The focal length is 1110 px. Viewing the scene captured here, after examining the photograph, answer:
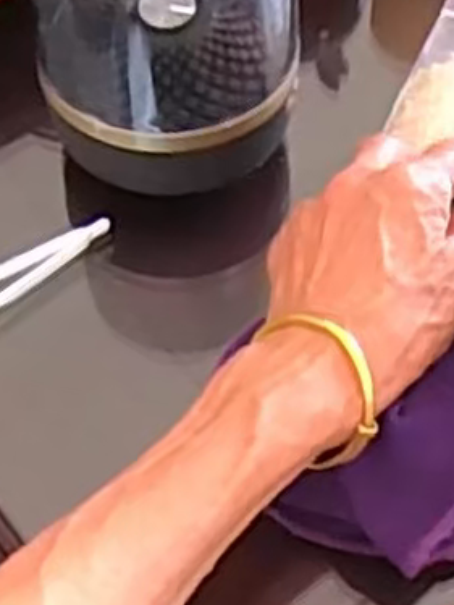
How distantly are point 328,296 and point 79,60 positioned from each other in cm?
15.1

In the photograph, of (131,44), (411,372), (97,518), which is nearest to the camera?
(97,518)

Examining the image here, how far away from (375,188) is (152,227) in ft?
0.422

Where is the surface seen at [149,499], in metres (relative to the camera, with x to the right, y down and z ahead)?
(-0.023, 0.058, 0.324)

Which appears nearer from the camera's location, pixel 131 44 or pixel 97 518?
pixel 97 518

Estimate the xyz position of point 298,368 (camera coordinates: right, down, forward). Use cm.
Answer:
(2.3, 2.1, 35.9)

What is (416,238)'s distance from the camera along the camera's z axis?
15.13 inches

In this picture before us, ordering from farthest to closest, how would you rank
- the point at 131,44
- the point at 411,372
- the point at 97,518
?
the point at 131,44 > the point at 411,372 > the point at 97,518

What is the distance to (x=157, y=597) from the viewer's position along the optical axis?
310mm

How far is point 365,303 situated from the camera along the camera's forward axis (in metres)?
0.372

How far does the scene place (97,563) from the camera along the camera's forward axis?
0.307 meters

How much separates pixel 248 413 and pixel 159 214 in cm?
16.5

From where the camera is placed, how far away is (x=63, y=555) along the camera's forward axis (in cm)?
30.8

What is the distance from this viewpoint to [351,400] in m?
0.357

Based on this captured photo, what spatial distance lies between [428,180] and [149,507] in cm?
16.2

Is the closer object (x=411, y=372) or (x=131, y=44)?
(x=411, y=372)

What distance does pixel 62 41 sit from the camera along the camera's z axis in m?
0.449

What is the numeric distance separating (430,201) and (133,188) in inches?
5.56

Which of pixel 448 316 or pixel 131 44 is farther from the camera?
pixel 131 44

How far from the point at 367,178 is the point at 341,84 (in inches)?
17.88

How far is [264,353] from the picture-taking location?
14.69 inches

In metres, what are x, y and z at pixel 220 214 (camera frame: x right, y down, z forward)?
(-0.003, -0.038, 0.497)

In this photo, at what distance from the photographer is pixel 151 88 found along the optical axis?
46.5cm
